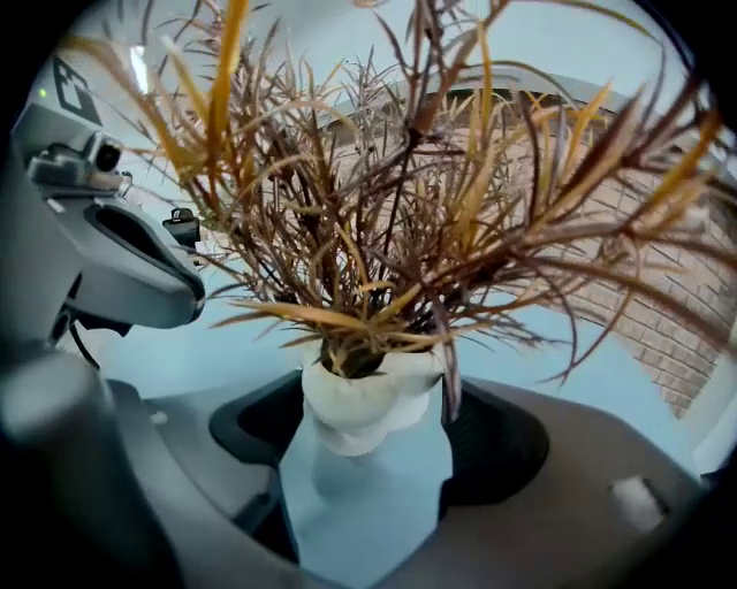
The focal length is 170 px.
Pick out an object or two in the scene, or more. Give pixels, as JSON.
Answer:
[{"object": "small white pot", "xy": [369, 396]}]

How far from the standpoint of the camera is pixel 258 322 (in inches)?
8.54
